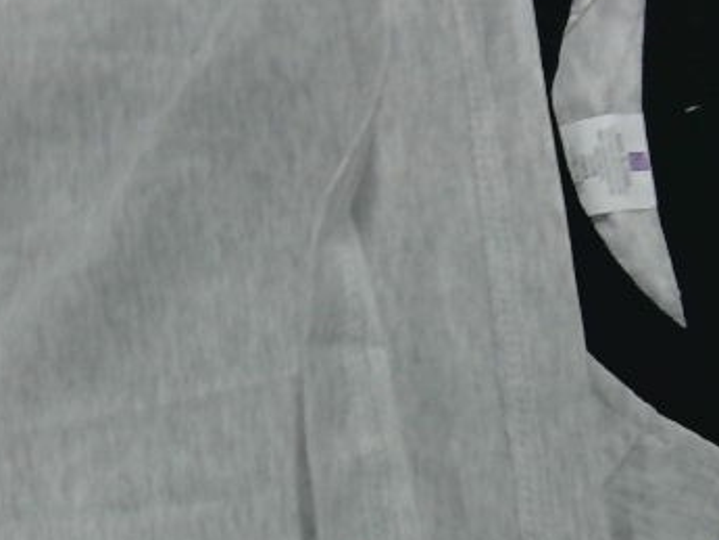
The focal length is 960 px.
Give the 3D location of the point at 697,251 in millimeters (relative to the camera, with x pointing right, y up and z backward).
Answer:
(86, 5, -238)

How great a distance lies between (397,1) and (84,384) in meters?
0.130

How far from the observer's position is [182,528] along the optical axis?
0.245 m

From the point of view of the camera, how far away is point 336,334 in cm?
25.0

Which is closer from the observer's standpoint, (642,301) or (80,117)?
(642,301)

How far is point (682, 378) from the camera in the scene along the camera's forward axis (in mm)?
231

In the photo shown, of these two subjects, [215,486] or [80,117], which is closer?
[215,486]

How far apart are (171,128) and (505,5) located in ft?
0.306

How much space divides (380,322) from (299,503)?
5.0 cm

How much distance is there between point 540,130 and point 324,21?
6.5 centimetres

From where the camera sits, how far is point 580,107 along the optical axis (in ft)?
0.823

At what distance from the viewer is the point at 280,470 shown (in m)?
0.245

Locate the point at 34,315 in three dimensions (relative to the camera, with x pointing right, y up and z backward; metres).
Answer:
(-0.084, -0.012, -0.261)

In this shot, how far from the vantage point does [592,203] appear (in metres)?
0.245

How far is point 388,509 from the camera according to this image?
0.782 ft

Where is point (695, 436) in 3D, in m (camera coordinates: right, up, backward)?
(0.082, -0.041, -0.228)

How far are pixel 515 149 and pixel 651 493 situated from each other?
0.094m

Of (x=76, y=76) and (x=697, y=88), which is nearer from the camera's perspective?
(x=697, y=88)

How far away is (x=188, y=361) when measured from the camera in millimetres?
254

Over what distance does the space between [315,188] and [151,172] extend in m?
0.043

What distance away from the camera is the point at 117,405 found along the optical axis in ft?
0.833
